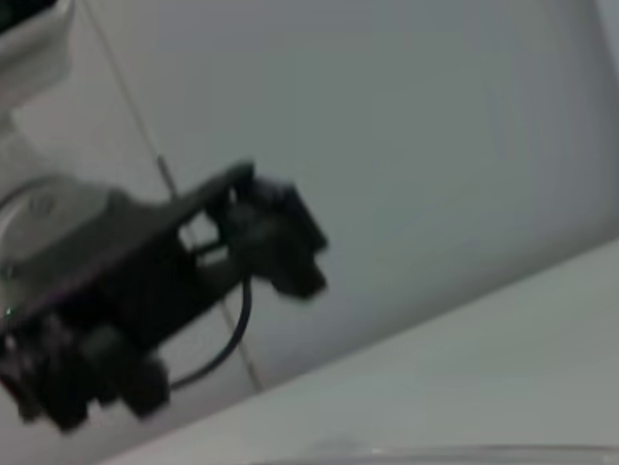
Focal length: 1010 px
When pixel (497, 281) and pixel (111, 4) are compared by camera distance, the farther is pixel (497, 281).
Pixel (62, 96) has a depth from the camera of 708 mm.
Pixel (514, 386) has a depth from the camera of 662 mm.
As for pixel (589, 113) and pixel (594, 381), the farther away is pixel (589, 113).
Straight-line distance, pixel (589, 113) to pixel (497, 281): 153 mm.
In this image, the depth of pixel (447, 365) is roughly 723 mm.
